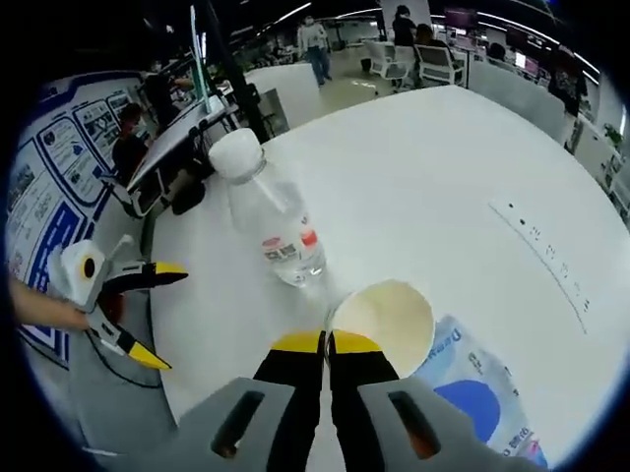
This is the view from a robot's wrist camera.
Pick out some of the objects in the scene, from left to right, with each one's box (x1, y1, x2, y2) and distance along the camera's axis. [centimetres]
- clear plastic bottle: [209, 128, 326, 286], 13.2 cm
- white paper cup: [332, 280, 435, 378], 11.2 cm

